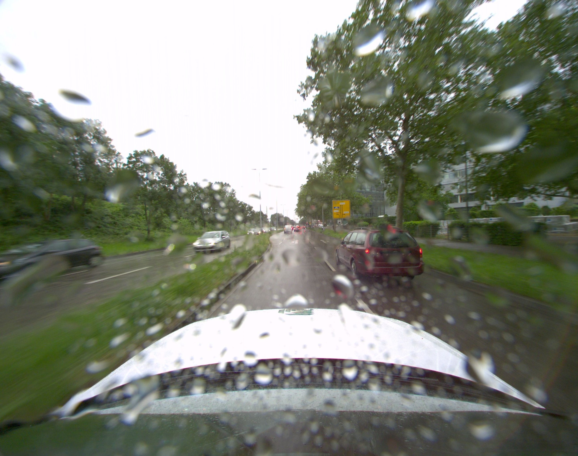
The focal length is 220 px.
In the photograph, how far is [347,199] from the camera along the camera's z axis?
111 feet

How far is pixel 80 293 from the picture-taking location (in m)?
5.56

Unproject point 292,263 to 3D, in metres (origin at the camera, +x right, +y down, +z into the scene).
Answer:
(-0.04, 1.54, 9.22)

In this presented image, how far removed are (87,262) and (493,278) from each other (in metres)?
15.7

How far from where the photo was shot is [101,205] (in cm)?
3086

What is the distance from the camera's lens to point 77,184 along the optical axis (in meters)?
22.9

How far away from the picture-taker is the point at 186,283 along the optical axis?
4390 mm

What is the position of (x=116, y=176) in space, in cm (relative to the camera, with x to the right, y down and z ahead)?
(-1750, -492, 2146)

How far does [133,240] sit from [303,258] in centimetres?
2456

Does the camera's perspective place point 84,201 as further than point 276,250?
Yes

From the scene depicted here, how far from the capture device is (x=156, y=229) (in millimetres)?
27530

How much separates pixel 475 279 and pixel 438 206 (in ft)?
126

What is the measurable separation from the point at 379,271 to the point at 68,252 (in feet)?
42.3

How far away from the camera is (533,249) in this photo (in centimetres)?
1160

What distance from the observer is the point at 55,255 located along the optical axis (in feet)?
30.1

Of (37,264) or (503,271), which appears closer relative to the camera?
(503,271)

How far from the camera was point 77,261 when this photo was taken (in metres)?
10.0

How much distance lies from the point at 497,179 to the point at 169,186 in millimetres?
31505

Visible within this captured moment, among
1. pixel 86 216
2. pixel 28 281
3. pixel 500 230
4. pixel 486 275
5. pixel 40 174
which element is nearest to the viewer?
pixel 486 275

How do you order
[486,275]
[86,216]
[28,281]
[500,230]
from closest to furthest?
[486,275], [28,281], [500,230], [86,216]

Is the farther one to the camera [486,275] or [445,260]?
[445,260]

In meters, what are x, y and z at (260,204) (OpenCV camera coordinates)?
(-4.85, -3.31, 32.56)

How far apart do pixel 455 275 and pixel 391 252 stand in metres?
2.51
